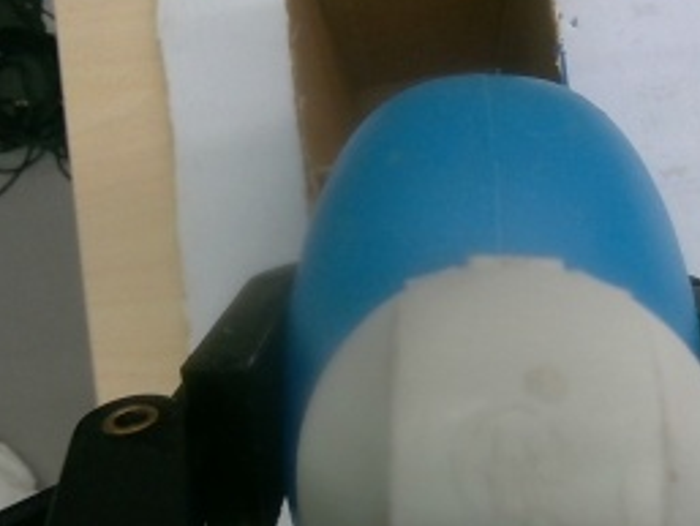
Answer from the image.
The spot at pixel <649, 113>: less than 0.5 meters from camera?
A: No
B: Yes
B
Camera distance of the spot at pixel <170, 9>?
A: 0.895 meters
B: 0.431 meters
B
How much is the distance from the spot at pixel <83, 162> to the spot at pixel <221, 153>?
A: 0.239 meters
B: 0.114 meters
B
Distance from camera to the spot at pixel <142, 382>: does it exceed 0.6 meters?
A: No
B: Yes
A
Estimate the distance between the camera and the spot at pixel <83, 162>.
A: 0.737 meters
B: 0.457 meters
B
